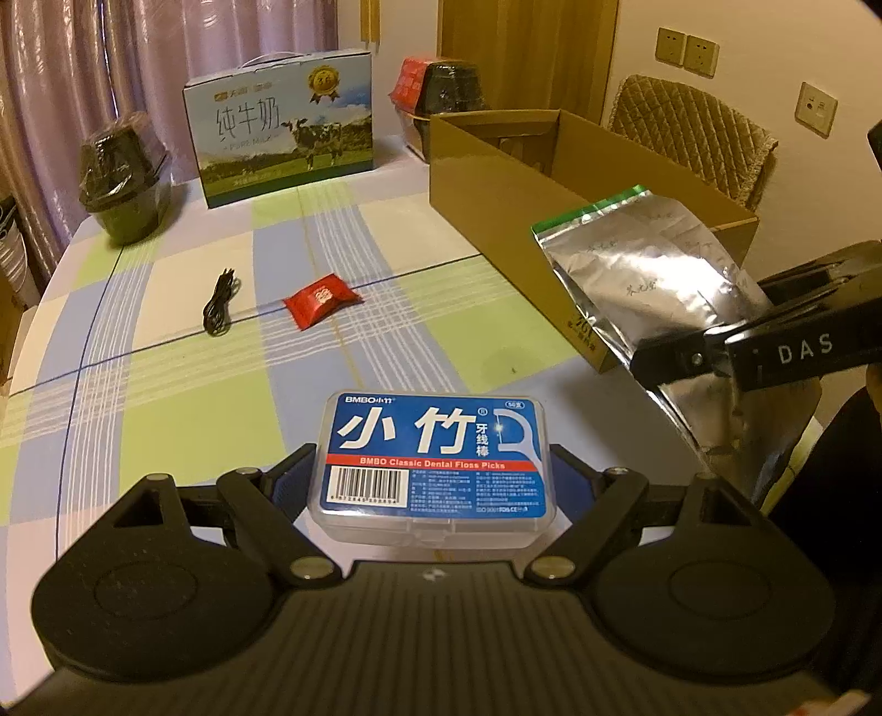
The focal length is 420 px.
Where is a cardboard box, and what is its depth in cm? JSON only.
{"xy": [496, 182], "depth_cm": 36.2}
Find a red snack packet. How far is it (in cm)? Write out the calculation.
Pixel: (323, 300)
Edge pixels: (291, 315), (348, 286)
Size in the image = sqrt((348 - 291)**2 + (315 - 286)**2) = 64 px
Real size ~ 6.0 cm
Distance from the camera = focal length * real size / size in the image = 420 * 6.0 / 64 = 39.4 cm
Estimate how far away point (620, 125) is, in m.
0.794
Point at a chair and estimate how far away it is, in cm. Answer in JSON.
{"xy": [694, 127], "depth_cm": 63.9}
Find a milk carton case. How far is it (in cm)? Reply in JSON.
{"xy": [281, 127], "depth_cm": 48.4}
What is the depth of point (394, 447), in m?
0.136
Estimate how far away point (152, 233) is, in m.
0.474
